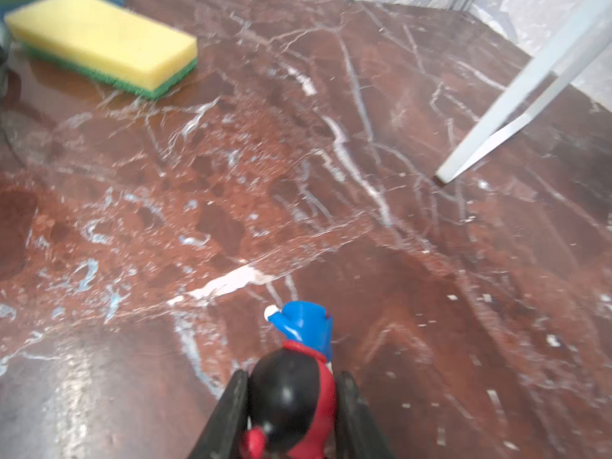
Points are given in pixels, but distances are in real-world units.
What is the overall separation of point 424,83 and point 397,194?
197 mm

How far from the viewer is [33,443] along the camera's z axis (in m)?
0.093

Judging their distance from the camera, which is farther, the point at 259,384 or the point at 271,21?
the point at 271,21

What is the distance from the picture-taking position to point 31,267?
0.122 m

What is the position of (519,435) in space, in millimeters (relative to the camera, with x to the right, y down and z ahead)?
(105, 95, 143)

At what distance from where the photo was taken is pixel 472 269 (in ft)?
0.634

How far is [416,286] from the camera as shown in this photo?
174 mm

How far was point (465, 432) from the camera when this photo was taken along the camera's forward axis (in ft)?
0.445

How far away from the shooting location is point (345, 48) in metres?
0.338

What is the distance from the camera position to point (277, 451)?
0.258ft

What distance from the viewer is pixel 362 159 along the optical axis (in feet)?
0.748

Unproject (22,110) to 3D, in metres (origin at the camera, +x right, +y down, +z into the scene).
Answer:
(-0.190, -0.075, 0.168)

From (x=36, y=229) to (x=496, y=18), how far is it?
773 mm

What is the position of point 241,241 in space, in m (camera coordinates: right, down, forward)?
(-0.039, 0.007, 0.159)

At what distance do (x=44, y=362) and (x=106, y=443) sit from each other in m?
0.041

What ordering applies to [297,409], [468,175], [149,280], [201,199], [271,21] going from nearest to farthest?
[297,409] < [149,280] < [201,199] < [468,175] < [271,21]

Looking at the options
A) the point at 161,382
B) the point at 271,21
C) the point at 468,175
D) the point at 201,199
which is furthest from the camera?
the point at 271,21

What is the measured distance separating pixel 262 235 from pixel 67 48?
0.638 ft

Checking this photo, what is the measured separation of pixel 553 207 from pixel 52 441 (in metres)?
0.366

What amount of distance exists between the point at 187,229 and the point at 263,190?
5.5cm

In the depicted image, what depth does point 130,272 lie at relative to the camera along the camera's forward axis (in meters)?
0.133

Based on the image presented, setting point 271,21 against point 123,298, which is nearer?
point 123,298
